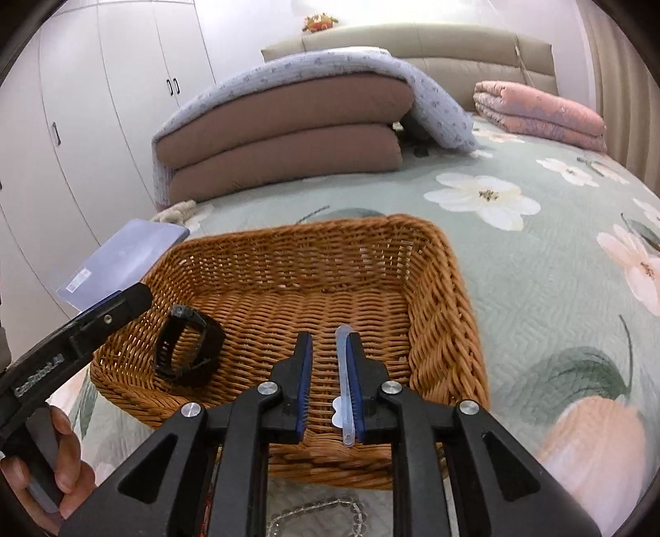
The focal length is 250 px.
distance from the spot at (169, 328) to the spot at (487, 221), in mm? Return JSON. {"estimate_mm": 377}
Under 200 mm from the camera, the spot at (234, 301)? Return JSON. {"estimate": false}
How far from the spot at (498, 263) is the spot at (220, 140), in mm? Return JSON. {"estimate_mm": 577}
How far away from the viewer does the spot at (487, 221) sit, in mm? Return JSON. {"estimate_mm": 282}
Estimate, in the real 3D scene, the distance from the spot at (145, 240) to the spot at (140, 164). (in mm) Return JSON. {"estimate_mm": 1043}
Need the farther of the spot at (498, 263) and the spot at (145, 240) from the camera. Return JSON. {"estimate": "spot at (145, 240)"}
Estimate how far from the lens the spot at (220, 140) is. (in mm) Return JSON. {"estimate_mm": 479}
